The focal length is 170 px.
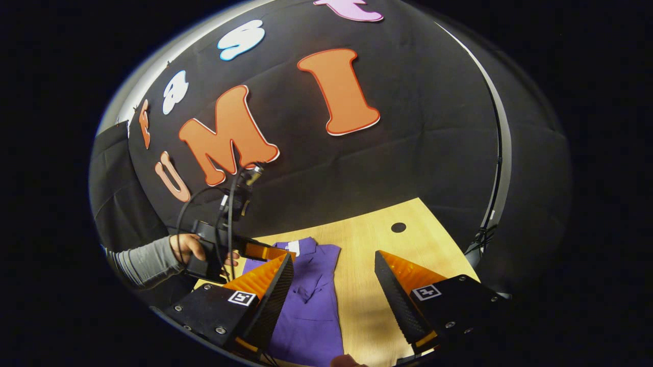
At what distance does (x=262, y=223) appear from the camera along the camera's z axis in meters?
0.693

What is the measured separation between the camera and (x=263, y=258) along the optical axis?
29.2 centimetres

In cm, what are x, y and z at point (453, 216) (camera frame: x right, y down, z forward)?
(61.9, 15.8, 61.9)

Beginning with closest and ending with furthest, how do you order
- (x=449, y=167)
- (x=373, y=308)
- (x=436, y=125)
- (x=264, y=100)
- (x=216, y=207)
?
(x=373, y=308) → (x=264, y=100) → (x=436, y=125) → (x=449, y=167) → (x=216, y=207)

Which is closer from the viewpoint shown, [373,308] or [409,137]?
[373,308]

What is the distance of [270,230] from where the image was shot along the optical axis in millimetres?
729

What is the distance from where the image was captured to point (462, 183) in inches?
21.33

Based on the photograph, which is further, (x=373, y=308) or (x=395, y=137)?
(x=395, y=137)

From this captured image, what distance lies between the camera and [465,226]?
2.060 feet

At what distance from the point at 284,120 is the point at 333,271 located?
0.521 meters

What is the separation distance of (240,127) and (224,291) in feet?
1.579

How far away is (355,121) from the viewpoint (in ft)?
1.392

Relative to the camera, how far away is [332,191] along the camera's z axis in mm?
585

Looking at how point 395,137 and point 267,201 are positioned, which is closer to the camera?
point 395,137

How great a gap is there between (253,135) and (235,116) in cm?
9.3

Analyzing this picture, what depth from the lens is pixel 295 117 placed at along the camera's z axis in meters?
0.410

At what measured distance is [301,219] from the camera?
68.0 cm

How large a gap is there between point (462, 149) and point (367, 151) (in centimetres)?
40.0

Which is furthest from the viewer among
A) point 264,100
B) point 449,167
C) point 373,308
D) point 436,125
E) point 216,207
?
point 216,207

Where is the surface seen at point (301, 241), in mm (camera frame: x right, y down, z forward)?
(-103, 247, 627)

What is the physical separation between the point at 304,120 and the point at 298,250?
518mm

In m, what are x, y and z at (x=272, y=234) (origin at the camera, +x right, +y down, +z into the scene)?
(-0.270, 0.262, 0.752)

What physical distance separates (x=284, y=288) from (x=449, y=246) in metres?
0.482
